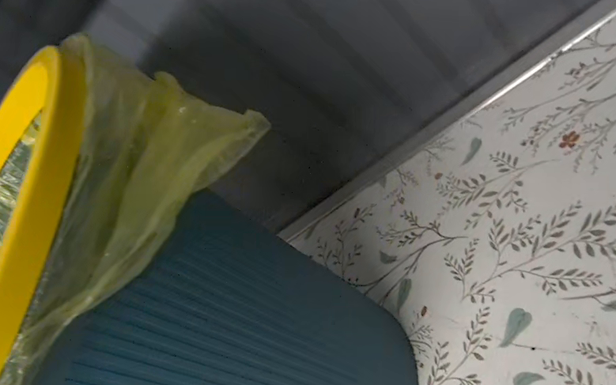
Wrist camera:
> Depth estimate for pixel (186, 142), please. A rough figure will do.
0.28 metres
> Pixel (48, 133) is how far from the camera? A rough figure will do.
0.25 metres
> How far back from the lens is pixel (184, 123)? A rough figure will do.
0.28 metres
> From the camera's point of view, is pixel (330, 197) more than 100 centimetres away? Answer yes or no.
no
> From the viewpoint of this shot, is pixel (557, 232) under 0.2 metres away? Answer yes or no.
no
